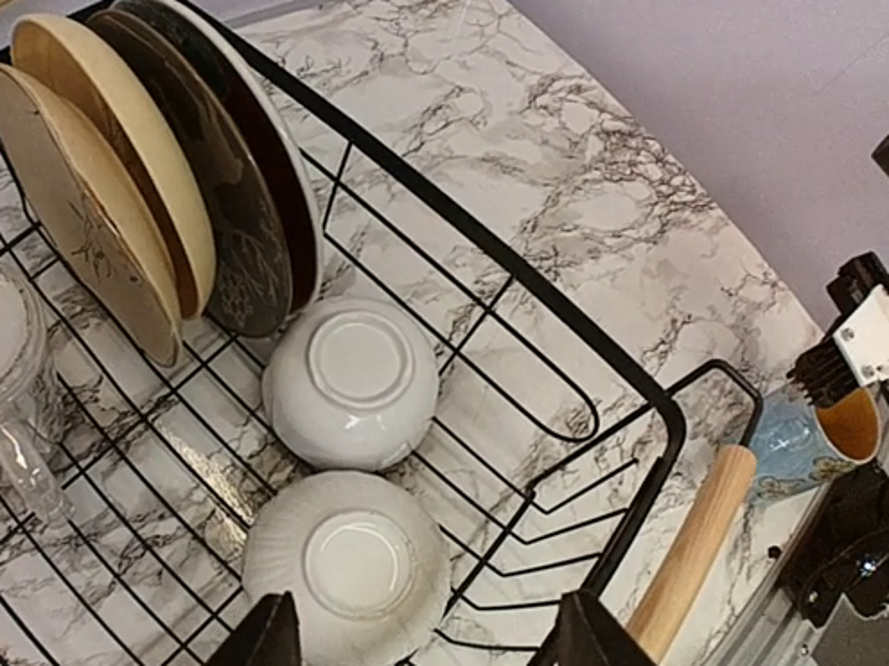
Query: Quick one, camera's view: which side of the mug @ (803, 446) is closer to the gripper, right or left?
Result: left
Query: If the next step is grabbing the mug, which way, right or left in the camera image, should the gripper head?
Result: right
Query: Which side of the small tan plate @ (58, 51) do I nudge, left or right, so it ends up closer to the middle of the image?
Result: left
